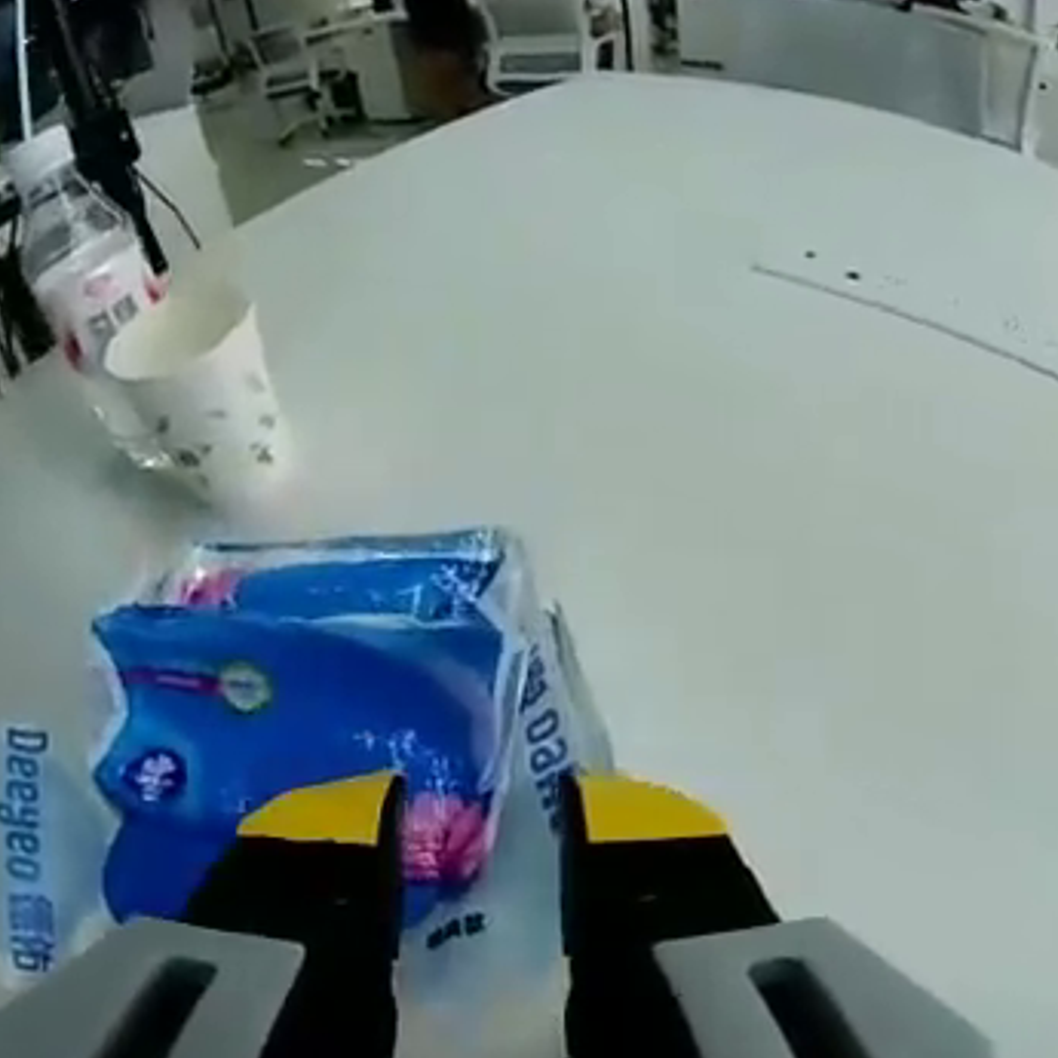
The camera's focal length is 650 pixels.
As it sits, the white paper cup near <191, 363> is 0.08 m tall.
